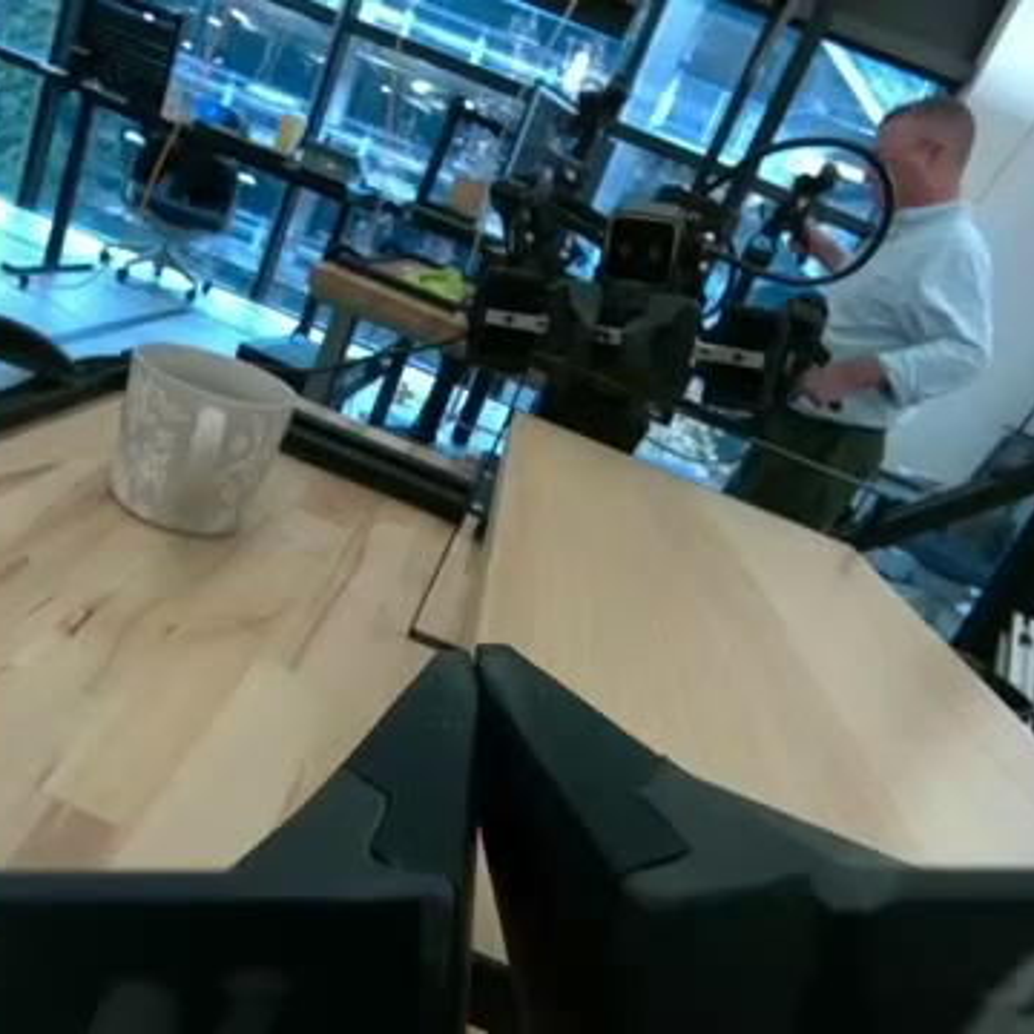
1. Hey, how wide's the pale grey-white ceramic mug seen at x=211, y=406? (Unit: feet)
The pale grey-white ceramic mug seen at x=211, y=406 measures 0.3 ft across.
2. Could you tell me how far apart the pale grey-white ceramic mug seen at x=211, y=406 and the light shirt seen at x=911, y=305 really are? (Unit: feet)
As the crow flies, the pale grey-white ceramic mug seen at x=211, y=406 to the light shirt seen at x=911, y=305 is 6.8 ft.
